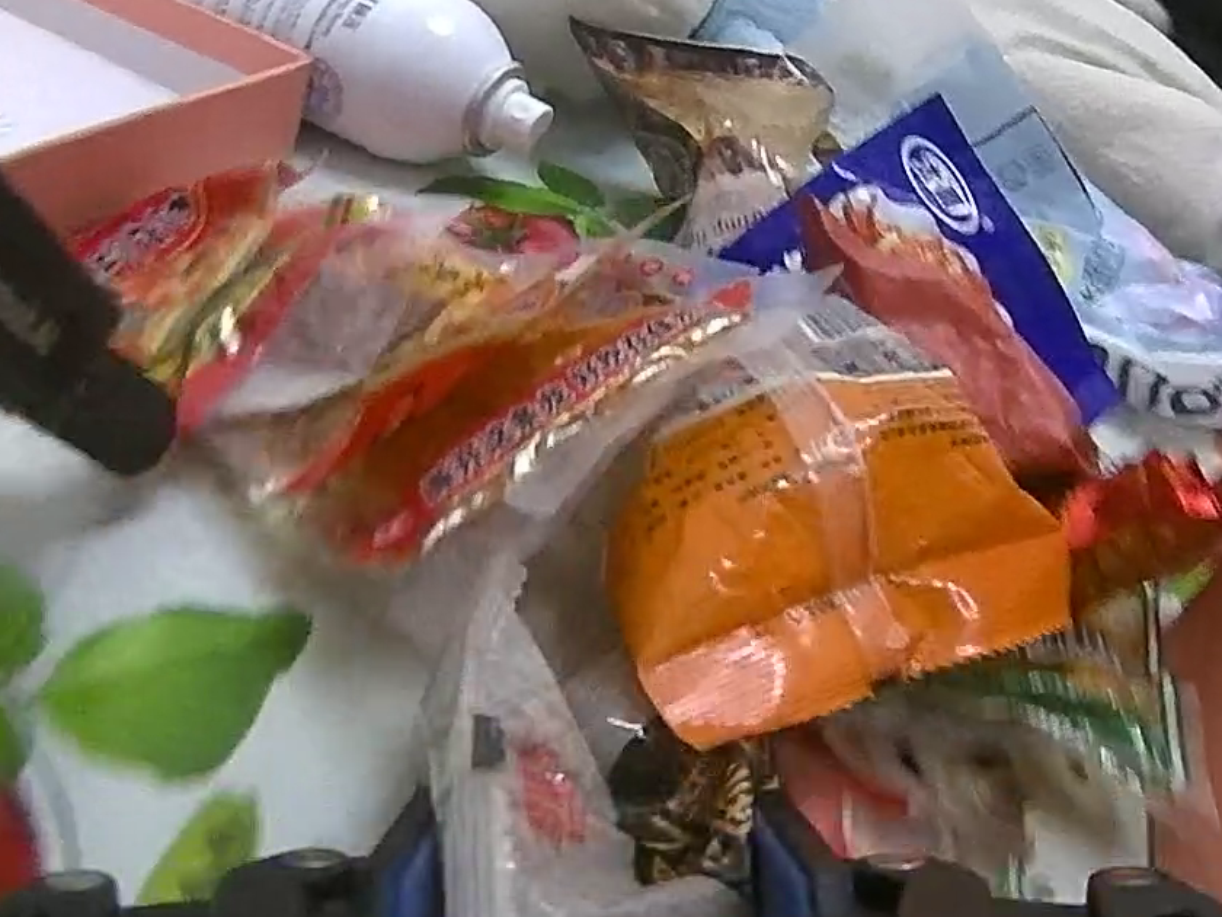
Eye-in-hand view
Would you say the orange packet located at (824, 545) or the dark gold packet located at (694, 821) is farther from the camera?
orange packet

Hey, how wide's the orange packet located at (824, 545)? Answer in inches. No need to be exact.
2

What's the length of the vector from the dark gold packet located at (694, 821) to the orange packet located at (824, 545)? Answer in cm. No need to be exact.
5

